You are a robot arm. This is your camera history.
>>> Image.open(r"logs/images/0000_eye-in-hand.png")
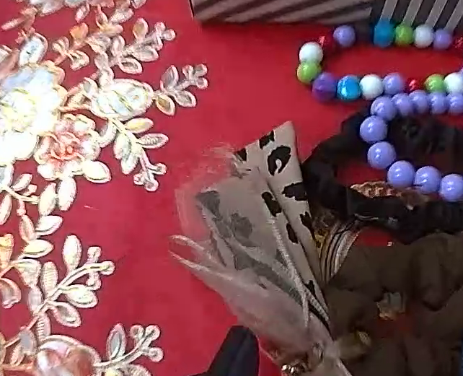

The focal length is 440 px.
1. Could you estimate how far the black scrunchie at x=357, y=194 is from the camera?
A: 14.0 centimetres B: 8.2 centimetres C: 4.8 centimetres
A
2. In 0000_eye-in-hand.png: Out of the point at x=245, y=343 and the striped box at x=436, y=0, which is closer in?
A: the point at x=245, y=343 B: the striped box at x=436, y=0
A
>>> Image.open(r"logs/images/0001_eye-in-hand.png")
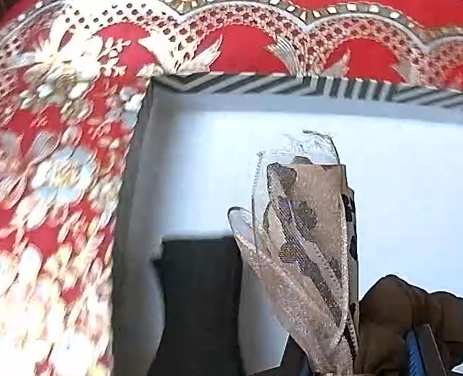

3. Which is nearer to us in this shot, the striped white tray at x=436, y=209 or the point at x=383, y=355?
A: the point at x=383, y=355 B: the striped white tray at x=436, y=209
A
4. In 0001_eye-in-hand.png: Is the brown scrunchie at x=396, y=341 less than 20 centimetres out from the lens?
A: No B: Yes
B
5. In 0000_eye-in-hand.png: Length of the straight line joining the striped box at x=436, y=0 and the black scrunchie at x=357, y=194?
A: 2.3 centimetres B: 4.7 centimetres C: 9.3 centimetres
C
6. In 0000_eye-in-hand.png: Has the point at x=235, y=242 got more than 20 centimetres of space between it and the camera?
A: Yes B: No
B
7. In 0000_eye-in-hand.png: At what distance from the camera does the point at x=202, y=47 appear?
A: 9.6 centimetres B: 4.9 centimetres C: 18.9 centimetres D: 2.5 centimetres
C
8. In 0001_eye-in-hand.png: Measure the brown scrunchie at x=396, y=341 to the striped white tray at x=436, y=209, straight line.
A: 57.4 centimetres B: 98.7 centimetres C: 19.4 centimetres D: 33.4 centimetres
C
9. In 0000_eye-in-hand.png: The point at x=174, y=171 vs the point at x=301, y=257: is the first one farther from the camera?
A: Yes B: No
A
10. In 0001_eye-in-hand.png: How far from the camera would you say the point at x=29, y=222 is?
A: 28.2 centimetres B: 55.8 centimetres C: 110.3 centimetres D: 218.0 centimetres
A
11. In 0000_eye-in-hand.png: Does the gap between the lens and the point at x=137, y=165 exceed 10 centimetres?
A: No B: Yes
B
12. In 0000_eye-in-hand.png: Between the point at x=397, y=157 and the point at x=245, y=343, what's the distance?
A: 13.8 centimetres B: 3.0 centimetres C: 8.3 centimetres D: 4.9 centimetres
C
